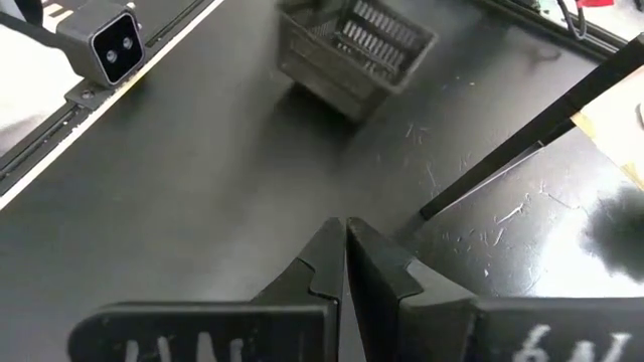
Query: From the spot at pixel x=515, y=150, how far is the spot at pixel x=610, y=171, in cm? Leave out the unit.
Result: 29.1
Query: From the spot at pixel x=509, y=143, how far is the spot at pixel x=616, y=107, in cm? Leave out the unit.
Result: 5.1
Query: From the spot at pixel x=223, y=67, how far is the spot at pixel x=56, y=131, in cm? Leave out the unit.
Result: 14.4
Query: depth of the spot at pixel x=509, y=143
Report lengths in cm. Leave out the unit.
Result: 20.0
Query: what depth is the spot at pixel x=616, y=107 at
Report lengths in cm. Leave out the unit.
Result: 16.1
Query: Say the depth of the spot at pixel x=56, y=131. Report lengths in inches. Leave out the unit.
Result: 9.4
